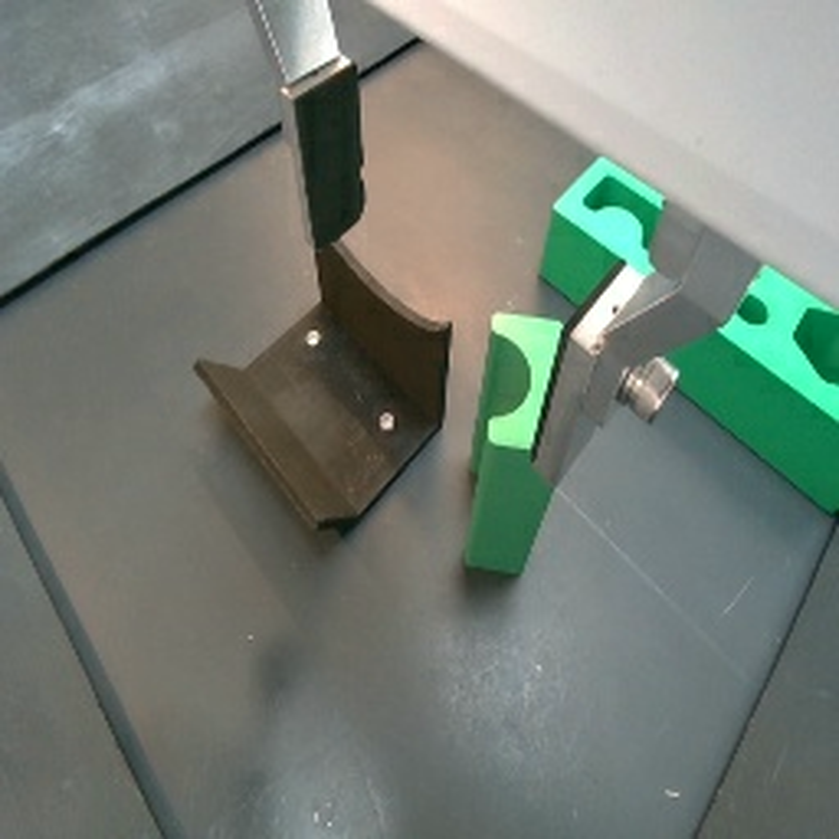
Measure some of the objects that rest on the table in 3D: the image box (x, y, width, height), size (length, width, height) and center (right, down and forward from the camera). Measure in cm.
- green plastic block: [465, 315, 95, 259]; [5.9, 3.5, 10.1]; [4.6, 1.6, 27.5] cm
- black metal bracket: [197, 246, 255, 282]; [11.8, 10.5, 6.0]; [-6.1, -1.6, 31.9] cm

